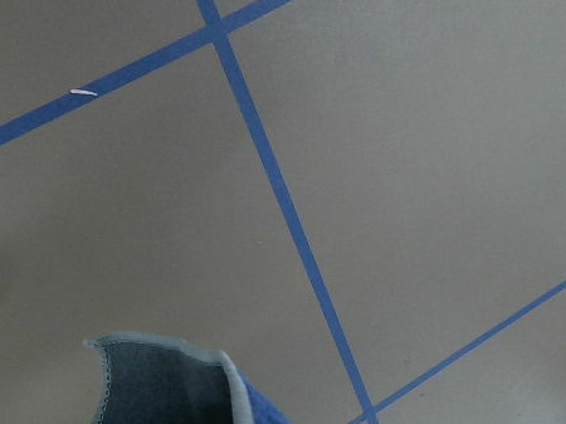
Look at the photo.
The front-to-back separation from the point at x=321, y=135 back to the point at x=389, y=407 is sixteen centimetres.
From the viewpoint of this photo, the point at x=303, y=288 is forty-seven centimetres away.
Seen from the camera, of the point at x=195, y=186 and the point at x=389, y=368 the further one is the point at x=389, y=368.
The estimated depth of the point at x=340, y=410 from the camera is fifty-five centimetres.
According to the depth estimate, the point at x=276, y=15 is thirty-seven centimetres from the camera.
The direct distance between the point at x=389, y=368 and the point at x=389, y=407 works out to five centimetres.
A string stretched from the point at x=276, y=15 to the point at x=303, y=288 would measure twenty-one centimetres.
